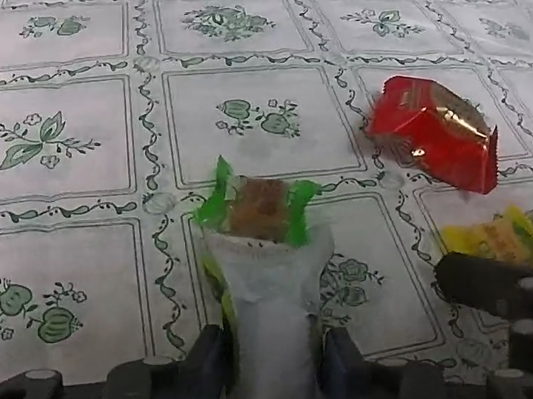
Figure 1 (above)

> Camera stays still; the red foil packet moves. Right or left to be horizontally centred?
Left.
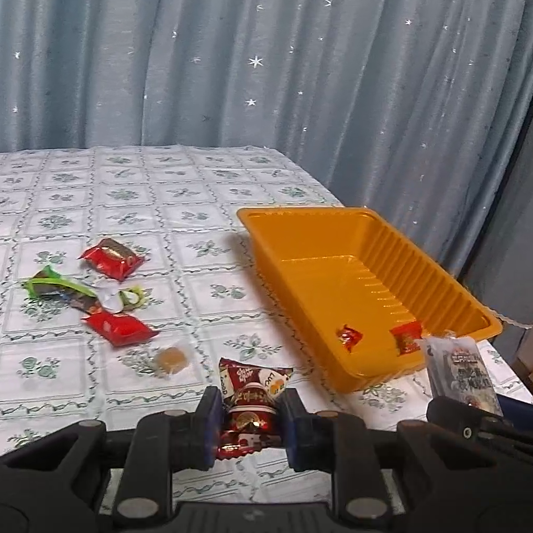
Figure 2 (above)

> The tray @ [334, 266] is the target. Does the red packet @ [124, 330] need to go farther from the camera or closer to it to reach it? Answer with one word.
Farther.
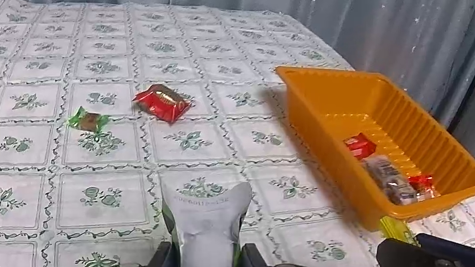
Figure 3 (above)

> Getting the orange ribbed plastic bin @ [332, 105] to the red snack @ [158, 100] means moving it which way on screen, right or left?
Left.
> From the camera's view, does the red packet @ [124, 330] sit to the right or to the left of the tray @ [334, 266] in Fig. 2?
Left.
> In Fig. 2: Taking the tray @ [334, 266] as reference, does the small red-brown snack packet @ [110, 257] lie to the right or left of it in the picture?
Left.
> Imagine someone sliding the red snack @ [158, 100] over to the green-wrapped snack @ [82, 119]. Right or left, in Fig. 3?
Left.
